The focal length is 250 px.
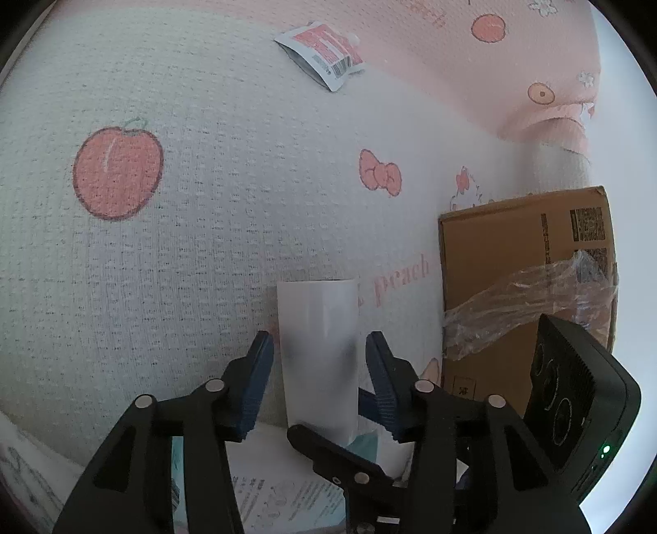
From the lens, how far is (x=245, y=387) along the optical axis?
7.8 cm

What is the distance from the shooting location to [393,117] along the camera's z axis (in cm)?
22.0

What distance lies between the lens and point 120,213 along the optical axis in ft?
0.31

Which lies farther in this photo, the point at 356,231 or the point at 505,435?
the point at 356,231

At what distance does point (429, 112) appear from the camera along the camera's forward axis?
266 mm

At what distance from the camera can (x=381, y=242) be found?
0.656ft

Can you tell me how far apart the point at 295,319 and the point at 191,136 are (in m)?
0.12

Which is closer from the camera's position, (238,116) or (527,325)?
(238,116)

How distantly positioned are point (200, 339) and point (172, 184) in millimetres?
85

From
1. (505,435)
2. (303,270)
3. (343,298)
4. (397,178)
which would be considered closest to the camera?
(505,435)

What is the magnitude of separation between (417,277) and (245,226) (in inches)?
6.39

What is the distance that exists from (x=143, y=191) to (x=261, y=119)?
89 millimetres

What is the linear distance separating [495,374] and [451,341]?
0.212ft

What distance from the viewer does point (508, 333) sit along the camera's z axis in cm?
19.3

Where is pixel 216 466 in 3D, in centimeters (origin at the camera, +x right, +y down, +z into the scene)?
(-2.6, 4.7, 4.4)

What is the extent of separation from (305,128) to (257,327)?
13.9 centimetres

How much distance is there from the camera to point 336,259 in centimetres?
17.3

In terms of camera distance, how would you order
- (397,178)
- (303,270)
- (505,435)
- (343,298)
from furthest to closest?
(397,178), (303,270), (343,298), (505,435)

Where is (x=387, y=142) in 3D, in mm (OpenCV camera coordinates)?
(59, -124, 212)

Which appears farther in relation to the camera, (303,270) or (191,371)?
(303,270)

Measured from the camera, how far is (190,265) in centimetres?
11.9

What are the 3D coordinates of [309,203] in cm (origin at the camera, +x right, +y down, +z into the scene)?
(-1.0, -4.6, 16.2)

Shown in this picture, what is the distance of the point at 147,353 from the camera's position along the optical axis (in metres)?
0.10
